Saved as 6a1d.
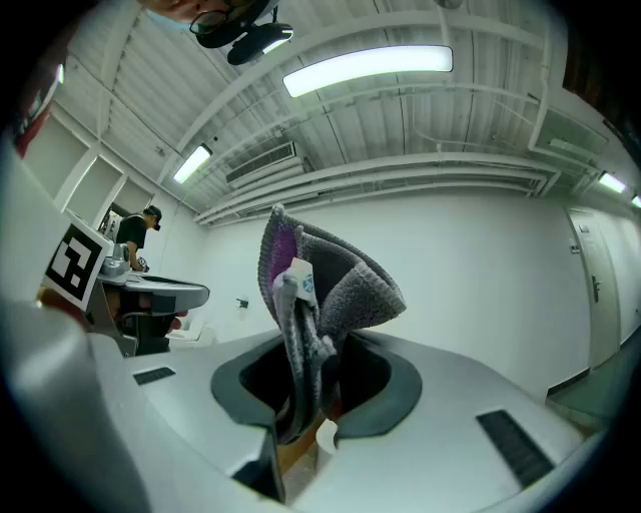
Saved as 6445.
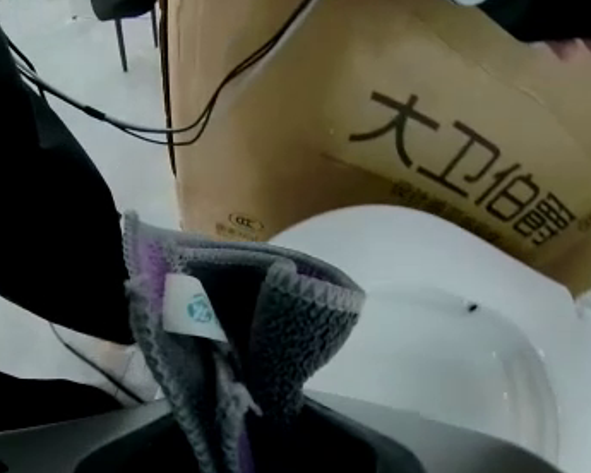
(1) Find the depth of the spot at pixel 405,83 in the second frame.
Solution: 0.24 meters.
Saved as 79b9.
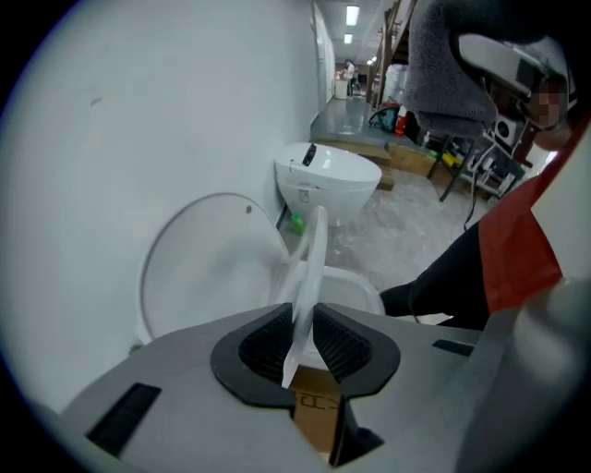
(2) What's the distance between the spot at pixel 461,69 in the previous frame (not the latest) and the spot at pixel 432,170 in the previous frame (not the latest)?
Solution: 0.12 meters.
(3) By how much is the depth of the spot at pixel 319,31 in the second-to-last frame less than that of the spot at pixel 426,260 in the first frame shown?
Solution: 1.04 meters.
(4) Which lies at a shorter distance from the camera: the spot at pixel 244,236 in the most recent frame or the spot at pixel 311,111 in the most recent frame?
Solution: The spot at pixel 244,236 in the most recent frame.
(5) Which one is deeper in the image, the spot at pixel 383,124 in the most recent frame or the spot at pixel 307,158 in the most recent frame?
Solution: The spot at pixel 383,124 in the most recent frame.
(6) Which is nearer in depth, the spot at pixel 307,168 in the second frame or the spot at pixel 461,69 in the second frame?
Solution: The spot at pixel 461,69 in the second frame.
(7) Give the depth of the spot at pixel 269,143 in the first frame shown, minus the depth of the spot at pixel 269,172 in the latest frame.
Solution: 0.75 meters.
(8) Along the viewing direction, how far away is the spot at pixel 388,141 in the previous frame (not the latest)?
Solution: 0.29 meters.
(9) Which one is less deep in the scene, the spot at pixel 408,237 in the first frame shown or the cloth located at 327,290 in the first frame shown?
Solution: The cloth located at 327,290 in the first frame shown.
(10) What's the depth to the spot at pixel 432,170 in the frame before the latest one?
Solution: 0.30 meters.
